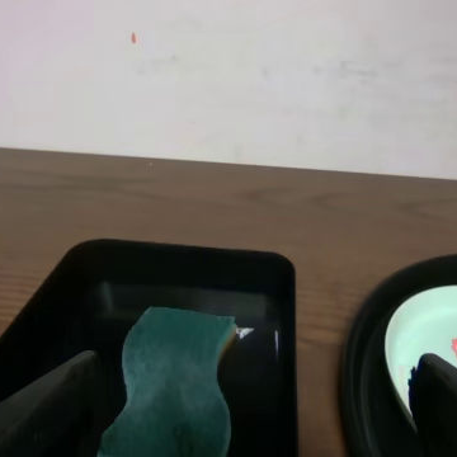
How far do the fingertips need to slide left or right to match up with the tray at (370,333) (millimeters)? A rough figure will do. Just the number. Use signs: + is right.
=> +86
What is the projected distance from the fingertips to the tray at (370,333) along the approach direction (millimeters)? A rough figure will do. Just the number.
=> 180
